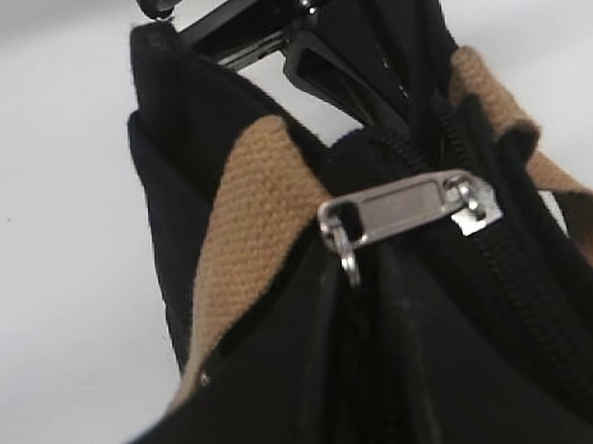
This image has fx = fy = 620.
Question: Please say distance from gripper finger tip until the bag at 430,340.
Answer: I'd put it at 3.8cm.

